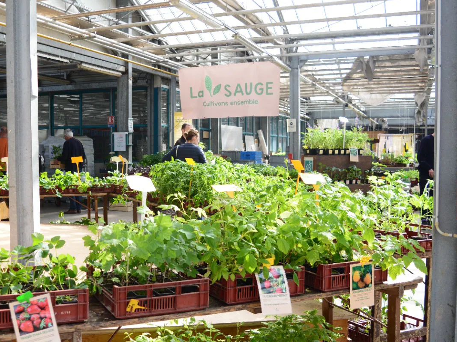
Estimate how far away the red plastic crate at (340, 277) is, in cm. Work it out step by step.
Edges: (305, 276), (387, 276)
Real span ~ 35.5 cm
Apparent span = 387 - 305 = 82 px
Focal length ~ 500 px
Distance from the camera = focal length * real span / apparent span = 500 * 35.5 / 82 = 216.5 cm
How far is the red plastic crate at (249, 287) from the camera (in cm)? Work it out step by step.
Edges: (209, 292), (305, 279)
Real span ~ 38.6 cm
Apparent span = sqrt((305 - 209)**2 + (292 - 279)**2) = 97 px
Distance from the camera = focal length * real span / apparent span = 500 * 38.6 / 97 = 199.0 cm
